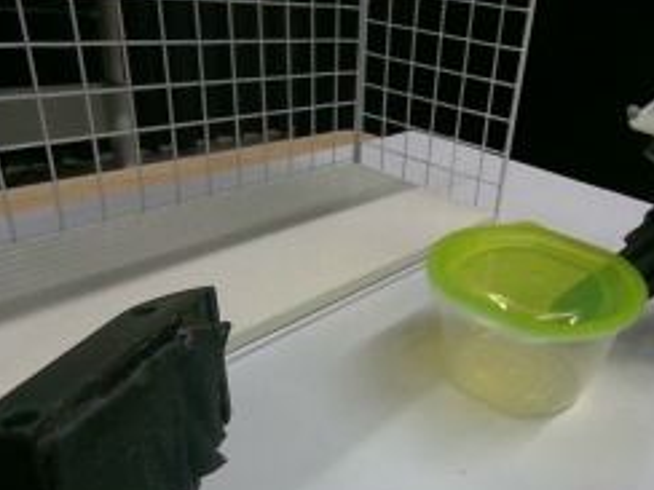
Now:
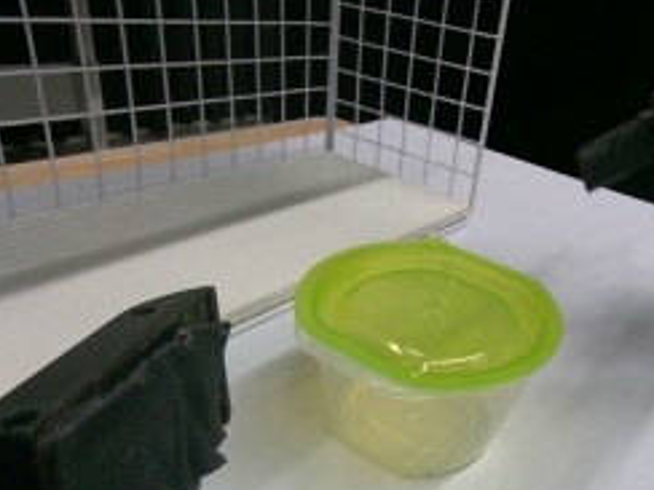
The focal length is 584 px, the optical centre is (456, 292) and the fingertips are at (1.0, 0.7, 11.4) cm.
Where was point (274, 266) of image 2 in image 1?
[308, 274]
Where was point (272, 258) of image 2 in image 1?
[305, 267]
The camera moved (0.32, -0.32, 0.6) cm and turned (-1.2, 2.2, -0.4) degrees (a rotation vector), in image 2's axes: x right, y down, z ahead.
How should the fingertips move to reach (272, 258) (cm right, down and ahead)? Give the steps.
Same point in image 1: (305, 267)
Lens distortion: small
With the camera's turn undone = (305, 267) rotated by (1.2, -2.2, 0.4) degrees = (281, 253)
Disparity in x = 281 − 272 = 9 px, too small to triangulate
Depth ≈ 34.2 cm
Right of the camera = (x − centre x) × depth ÷ focal length = (272 − 456) × 34.2 ÷ 584 = -10.8 cm
Down from the camera = (y − centre y) × depth ÷ focal length = (258 − 292) × 34.2 ÷ 584 = -2.0 cm
From the fingertips = (right, down, depth) − fingertips = (-10.8, -2.0, 34.2) − (1.0, 0.7, 11.4) = (-11.8, -2.7, 22.8) cm
Between the fingers? no
